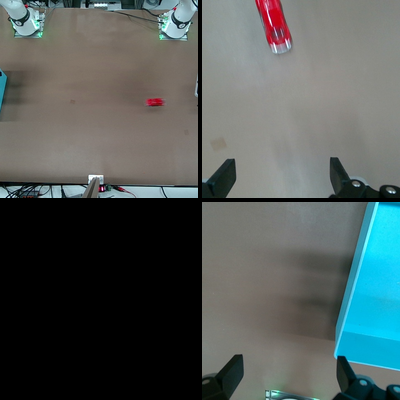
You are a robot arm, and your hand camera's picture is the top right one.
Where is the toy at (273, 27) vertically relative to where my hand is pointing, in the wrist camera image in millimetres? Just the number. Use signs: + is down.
-187

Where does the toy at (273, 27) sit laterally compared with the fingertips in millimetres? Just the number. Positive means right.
-27

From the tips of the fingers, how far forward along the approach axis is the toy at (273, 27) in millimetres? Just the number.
151

